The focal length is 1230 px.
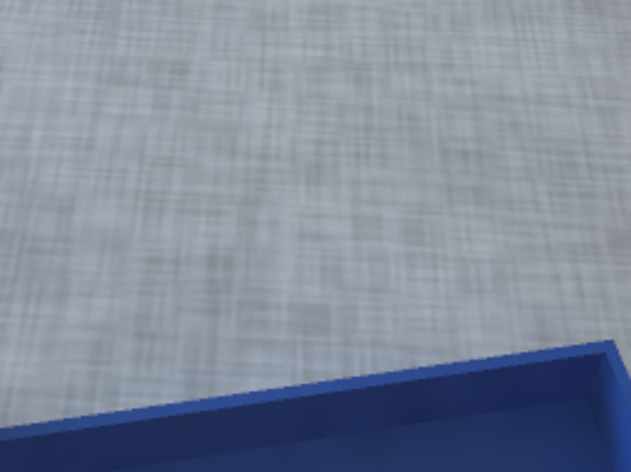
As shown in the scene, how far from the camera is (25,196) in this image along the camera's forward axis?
34.6 cm

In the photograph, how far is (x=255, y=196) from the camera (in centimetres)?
35.2

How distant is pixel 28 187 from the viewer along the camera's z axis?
348 millimetres

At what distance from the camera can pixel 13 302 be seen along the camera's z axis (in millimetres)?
324

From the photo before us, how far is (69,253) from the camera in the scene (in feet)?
1.10
